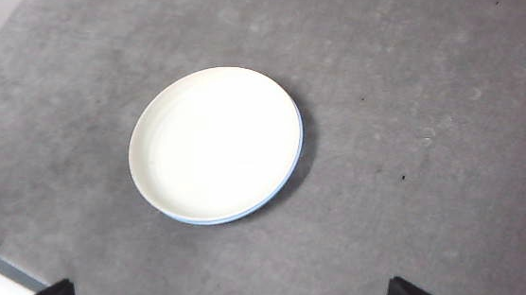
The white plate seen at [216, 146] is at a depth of 50.4 cm.
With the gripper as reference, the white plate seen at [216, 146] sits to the left.
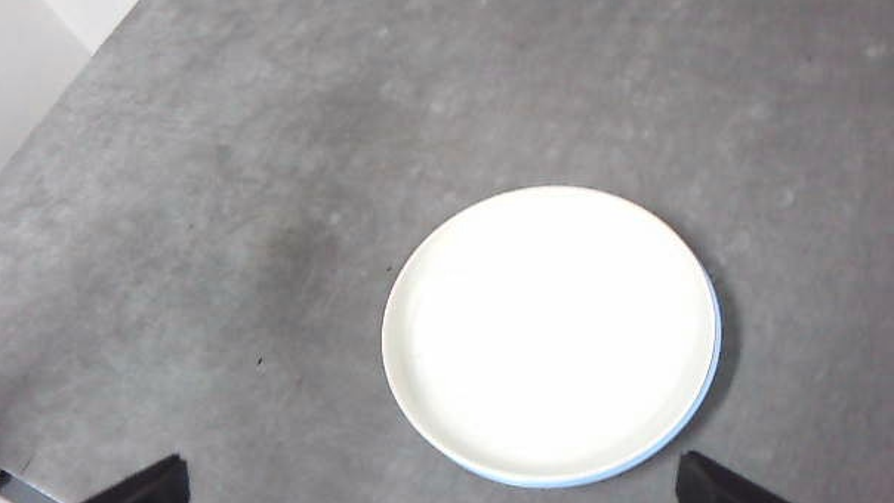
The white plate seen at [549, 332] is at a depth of 43.6 cm.
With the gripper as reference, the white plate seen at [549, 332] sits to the right.
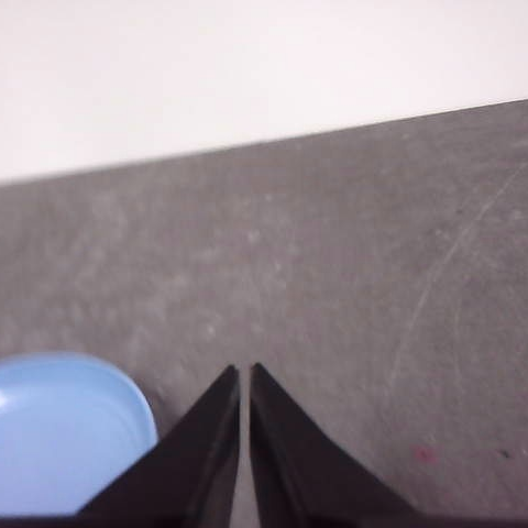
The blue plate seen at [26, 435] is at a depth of 29.9 cm.
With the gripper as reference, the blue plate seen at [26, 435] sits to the left.
